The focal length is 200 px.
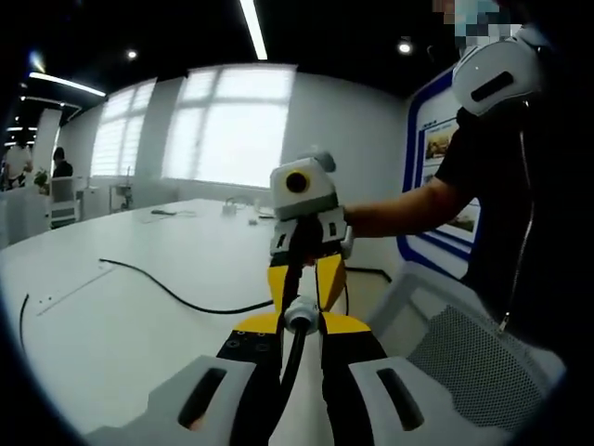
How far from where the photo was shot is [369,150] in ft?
7.113

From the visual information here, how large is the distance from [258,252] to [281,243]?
1.614ft

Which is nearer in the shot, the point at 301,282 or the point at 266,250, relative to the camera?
the point at 301,282

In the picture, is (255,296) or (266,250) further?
(266,250)

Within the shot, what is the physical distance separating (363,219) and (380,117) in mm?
2389

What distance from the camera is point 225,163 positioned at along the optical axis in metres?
2.284

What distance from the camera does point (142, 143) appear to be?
219.9 cm

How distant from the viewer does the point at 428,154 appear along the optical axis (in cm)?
152.8

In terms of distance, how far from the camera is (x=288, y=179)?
0.718ft

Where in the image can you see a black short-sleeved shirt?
(474, 172)

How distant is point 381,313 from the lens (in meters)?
0.289

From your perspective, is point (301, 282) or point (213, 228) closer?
point (301, 282)

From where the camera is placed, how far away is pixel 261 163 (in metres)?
2.278

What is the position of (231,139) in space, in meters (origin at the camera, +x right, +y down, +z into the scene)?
(-0.878, -1.080, 2.233)

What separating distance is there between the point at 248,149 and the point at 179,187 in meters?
1.115

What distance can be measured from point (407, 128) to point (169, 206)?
2581mm

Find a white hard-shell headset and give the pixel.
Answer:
(497, 79)

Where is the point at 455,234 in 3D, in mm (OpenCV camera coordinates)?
(1184, 77, 1158)

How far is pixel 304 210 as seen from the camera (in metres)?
0.235
